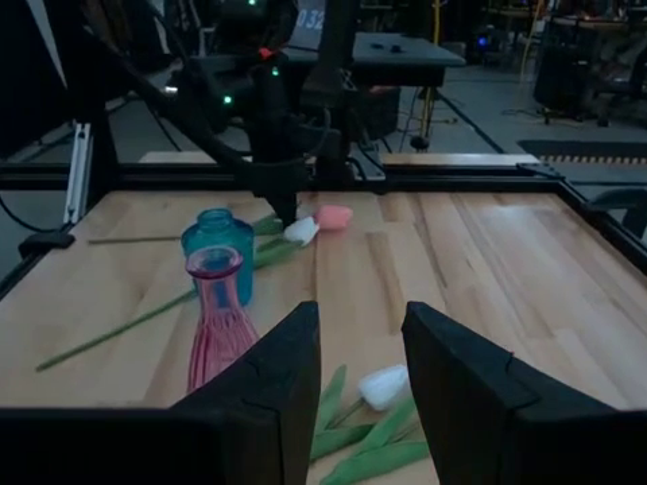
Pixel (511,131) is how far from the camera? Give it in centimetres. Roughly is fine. 360 centimetres
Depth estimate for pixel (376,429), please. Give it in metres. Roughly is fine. 0.32 metres
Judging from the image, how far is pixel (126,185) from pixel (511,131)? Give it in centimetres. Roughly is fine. 355 centimetres
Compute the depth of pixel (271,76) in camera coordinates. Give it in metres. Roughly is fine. 0.46 metres
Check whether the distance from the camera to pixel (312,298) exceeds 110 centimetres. no
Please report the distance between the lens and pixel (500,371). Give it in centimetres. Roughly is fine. 7 centimetres
